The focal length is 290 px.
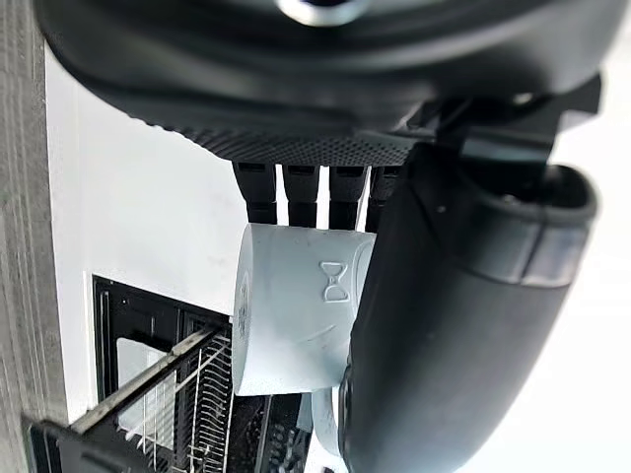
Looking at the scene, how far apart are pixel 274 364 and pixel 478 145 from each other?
0.092 meters

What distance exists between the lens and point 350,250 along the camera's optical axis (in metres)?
0.115

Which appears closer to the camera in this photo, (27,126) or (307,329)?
(307,329)

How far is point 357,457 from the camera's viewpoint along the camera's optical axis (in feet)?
0.221

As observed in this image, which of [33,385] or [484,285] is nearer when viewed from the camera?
[484,285]

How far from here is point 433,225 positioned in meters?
0.043

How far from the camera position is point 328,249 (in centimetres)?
11.5

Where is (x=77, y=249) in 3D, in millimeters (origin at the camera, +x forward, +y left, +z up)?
(823, 715, 3)

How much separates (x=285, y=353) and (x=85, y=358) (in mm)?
1132

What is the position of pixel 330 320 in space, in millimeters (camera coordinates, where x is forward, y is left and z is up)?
(105, 0, -25)

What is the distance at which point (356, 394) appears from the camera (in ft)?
0.215

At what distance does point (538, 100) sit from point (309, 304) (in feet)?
0.277

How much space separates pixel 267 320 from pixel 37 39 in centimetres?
100.7

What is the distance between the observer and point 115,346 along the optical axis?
0.862 m

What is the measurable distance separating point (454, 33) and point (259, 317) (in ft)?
0.305

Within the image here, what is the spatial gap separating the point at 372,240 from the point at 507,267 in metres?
0.082

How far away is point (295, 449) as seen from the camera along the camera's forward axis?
0.758m

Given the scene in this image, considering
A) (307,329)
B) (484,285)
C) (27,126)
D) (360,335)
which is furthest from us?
(27,126)

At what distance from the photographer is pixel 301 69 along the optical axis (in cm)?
4.2

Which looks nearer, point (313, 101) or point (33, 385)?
point (313, 101)

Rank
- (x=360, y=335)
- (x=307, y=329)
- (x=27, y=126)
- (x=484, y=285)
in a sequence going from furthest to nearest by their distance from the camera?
1. (x=27, y=126)
2. (x=307, y=329)
3. (x=360, y=335)
4. (x=484, y=285)

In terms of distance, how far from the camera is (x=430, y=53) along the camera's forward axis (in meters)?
0.038

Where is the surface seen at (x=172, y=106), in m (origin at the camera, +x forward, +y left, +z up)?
(0.049, 0.027, 0.024)
